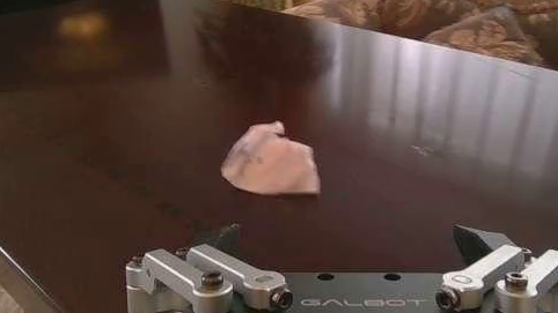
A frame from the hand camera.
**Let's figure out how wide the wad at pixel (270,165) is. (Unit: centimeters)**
5.6

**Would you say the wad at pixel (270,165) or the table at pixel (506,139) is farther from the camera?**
table

